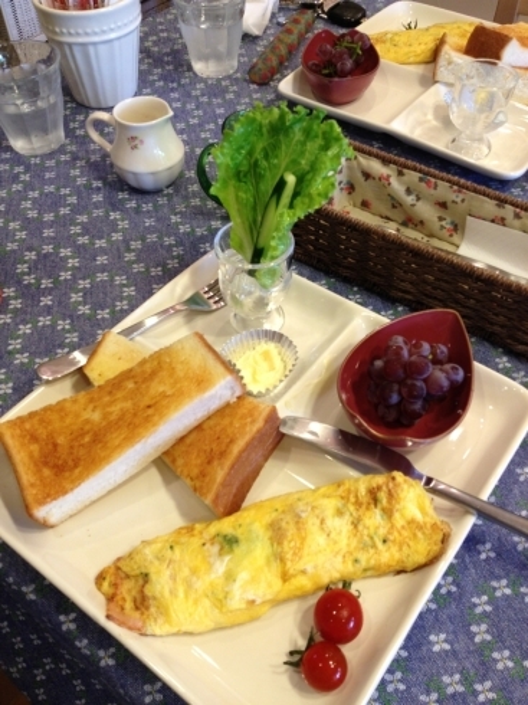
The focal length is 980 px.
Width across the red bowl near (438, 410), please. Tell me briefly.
Somewhere near 8.4cm.
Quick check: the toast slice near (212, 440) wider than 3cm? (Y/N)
Y
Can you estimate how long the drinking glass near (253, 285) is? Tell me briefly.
6.8cm.
